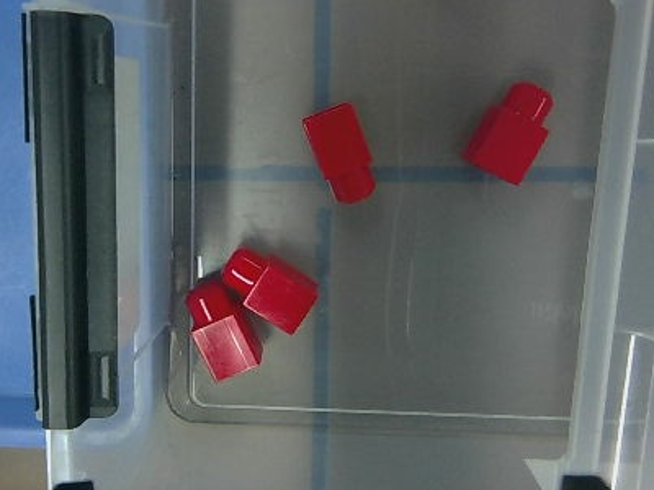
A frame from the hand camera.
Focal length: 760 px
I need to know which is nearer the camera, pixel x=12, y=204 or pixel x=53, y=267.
Closer: pixel x=53, y=267

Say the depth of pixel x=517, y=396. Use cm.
It's 51.3 cm away.

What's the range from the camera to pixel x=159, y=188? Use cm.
Around 45.8 cm.

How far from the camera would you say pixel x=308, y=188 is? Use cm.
It's roughly 47.7 cm from the lens.

